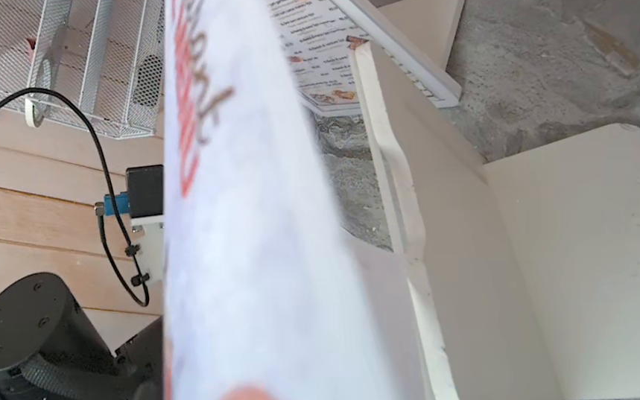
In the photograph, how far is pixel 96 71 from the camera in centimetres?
59.6

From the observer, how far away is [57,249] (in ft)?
2.162

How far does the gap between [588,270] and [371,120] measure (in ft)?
0.694

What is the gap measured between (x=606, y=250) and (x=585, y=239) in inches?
0.47

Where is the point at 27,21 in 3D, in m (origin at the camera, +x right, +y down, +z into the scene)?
(-0.371, -0.213, 0.551)

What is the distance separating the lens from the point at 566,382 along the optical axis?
0.404 meters

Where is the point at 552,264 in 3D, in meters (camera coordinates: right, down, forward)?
(0.148, 0.036, 0.413)

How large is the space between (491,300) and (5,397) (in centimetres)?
26.0

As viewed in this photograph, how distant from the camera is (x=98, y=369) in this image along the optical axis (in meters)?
0.261

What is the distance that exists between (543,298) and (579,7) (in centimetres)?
19.9

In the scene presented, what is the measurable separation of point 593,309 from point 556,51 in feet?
0.567

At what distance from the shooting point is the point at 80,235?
68.0 cm

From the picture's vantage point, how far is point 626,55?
404mm

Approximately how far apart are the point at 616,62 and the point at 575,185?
0.271ft

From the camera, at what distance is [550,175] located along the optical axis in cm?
42.1

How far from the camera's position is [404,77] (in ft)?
1.029

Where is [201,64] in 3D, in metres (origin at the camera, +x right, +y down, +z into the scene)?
(-0.018, -0.020, 0.075)

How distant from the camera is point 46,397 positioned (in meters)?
0.251
